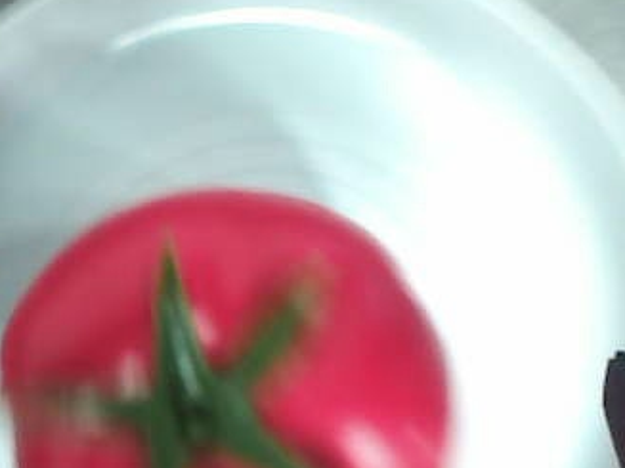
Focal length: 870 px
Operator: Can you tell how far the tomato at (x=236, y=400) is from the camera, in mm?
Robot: Around 137 mm.
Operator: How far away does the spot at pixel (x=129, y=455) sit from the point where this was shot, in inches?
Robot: Around 5.6 in.
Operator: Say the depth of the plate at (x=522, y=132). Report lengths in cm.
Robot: The depth is 19.8 cm.
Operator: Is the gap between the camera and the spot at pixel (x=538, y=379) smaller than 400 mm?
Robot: Yes
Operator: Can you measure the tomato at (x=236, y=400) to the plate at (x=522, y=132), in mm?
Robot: Best guess: 98 mm.
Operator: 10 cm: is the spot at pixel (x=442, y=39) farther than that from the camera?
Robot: Yes
